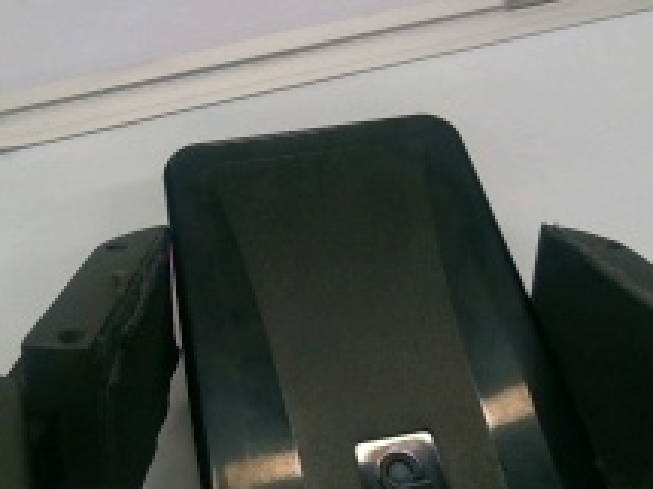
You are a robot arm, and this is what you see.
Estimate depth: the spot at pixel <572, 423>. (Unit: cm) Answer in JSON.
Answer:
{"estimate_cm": 8.1}
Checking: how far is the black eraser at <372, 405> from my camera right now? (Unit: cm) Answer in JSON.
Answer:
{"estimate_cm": 7.8}
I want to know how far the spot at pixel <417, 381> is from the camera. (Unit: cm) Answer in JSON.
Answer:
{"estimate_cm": 8.0}
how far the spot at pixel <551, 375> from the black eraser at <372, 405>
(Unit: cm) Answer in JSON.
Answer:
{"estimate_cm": 2.4}
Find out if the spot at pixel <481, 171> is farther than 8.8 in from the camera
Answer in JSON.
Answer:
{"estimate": false}
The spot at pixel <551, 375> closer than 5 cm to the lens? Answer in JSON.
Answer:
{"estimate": false}
